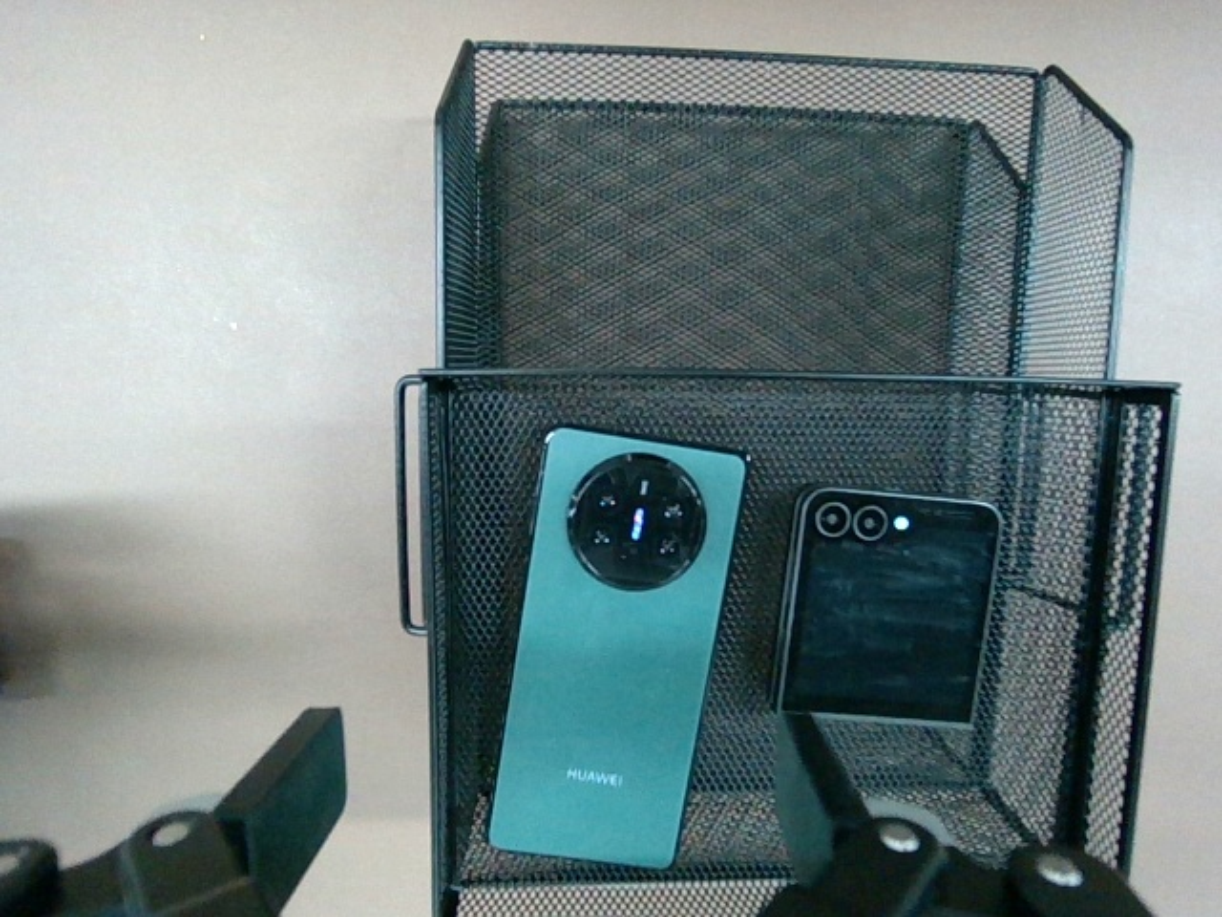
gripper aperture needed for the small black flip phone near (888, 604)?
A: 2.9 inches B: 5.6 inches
A: 2.9 inches
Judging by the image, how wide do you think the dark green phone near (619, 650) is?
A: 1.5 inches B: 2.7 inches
B: 2.7 inches
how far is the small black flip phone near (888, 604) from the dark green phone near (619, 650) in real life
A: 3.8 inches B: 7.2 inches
A: 3.8 inches
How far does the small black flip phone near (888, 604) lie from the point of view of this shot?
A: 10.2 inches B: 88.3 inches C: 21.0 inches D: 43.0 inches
A: 10.2 inches
